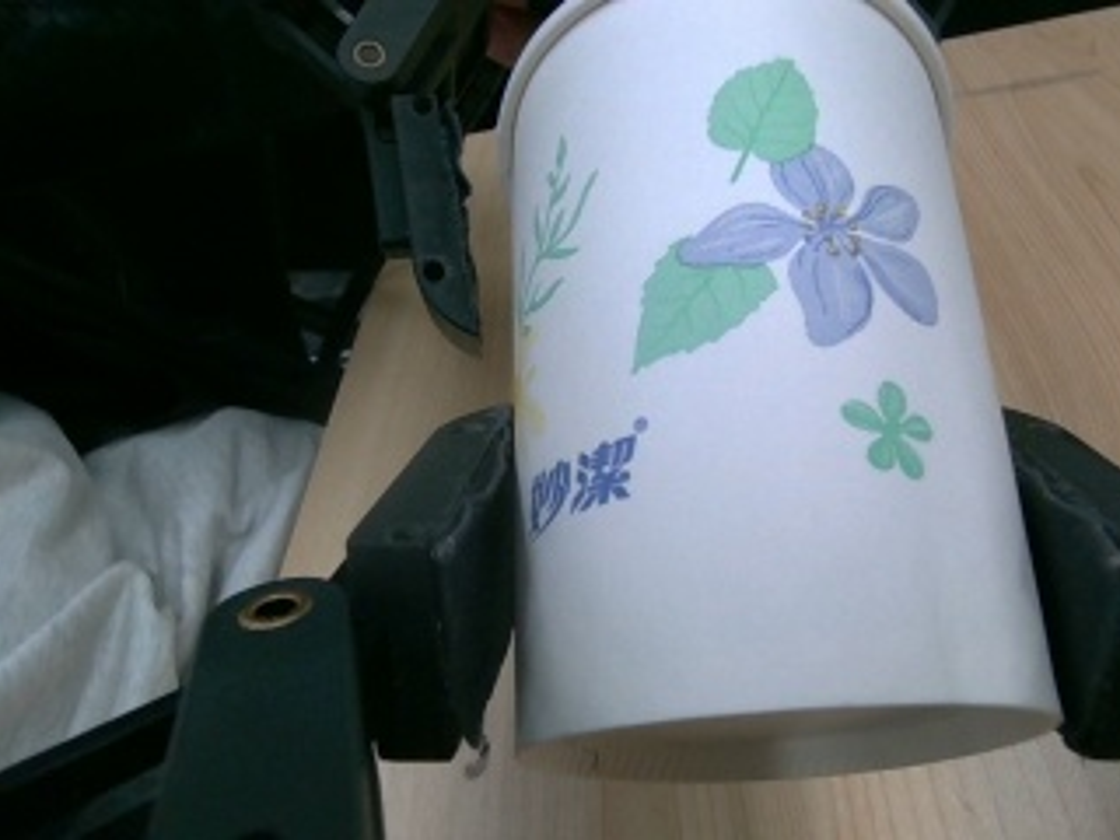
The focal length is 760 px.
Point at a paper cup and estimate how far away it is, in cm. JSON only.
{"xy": [782, 624], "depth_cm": 6.5}
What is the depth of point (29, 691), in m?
0.210
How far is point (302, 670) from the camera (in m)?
0.061
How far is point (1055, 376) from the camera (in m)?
0.268
